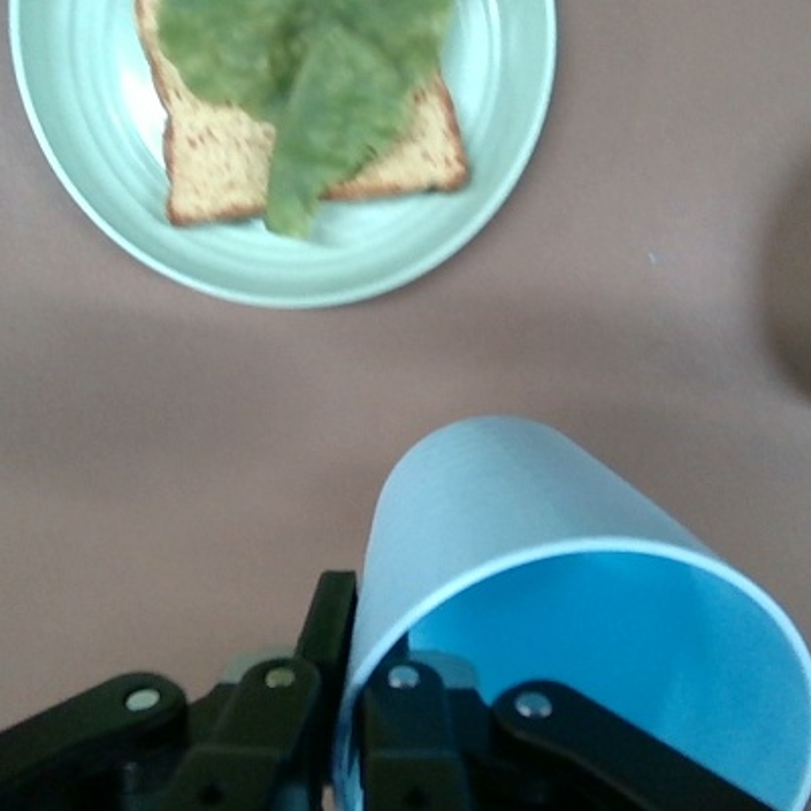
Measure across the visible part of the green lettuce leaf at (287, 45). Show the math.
True span: about 10.0 cm
Opposite edges: (162, 45), (439, 45)
Span in pixels = 439 - 162 = 277 px
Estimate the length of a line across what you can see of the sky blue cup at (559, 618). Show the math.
True span: about 7.2 cm
Opposite edges: (357, 623), (783, 613)
Span in pixels = sqrt((783 - 357)^2 + (623 - 613)^2) = 426 px
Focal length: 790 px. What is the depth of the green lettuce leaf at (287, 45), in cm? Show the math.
Distance = focal length * true span / span in pixels = 790 * 10.0 / 277 = 28.5 cm
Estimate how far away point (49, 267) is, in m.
0.319
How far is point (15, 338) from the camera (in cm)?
32.2
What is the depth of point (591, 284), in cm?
33.4
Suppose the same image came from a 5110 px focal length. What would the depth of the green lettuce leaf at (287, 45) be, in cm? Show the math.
Distance = focal length * true span / span in pixels = 5110 * 10.0 / 277 = 184.5 cm
